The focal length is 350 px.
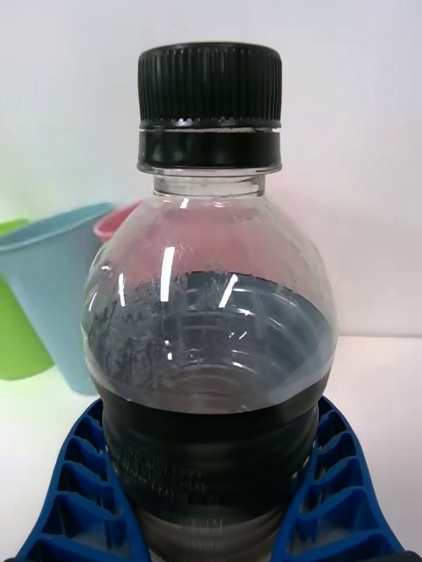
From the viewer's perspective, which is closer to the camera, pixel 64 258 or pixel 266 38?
pixel 266 38

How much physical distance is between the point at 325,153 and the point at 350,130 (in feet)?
0.098

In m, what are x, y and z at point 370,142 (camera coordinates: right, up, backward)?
(0.157, 0.136, -0.330)

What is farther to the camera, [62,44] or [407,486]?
[62,44]

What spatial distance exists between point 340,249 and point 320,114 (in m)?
0.144

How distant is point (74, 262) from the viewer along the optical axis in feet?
1.262

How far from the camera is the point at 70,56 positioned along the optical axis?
1.341 feet

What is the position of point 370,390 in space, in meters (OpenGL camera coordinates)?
(0.169, -0.110, -0.354)

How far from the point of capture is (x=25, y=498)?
345mm

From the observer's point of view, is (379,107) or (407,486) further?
(379,107)

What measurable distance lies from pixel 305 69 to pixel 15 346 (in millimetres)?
525

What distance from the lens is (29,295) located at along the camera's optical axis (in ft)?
1.295

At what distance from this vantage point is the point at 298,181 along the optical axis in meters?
0.373

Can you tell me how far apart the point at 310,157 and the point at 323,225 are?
75 mm

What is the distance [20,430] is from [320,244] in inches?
17.37

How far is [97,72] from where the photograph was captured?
0.405 meters

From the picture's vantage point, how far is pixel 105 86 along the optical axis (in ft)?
1.343

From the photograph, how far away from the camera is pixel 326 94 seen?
0.325 meters

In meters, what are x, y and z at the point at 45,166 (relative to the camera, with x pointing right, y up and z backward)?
(-0.240, 0.174, -0.508)

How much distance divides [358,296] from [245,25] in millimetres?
310

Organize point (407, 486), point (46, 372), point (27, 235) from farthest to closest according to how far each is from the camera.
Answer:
point (46, 372)
point (27, 235)
point (407, 486)

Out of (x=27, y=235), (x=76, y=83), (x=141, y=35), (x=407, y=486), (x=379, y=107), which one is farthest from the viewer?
(x=27, y=235)

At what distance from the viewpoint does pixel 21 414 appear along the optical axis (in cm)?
47.3
